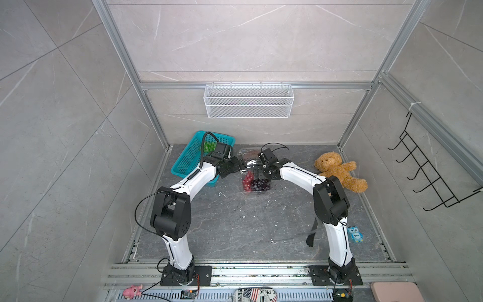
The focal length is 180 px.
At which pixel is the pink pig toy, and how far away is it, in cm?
(129, 293), 69.4 cm
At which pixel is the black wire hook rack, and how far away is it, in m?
(441, 195), 0.624 m
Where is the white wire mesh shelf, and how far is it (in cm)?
(222, 103), 95.5 cm
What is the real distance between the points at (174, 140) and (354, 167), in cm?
109.9
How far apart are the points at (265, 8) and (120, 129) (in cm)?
78.0
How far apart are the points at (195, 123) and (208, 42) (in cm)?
46.2
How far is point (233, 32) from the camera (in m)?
0.766
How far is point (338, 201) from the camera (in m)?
0.573
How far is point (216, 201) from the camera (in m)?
0.972
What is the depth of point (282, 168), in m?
0.703
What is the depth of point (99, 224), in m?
0.718
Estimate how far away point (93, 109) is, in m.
0.683
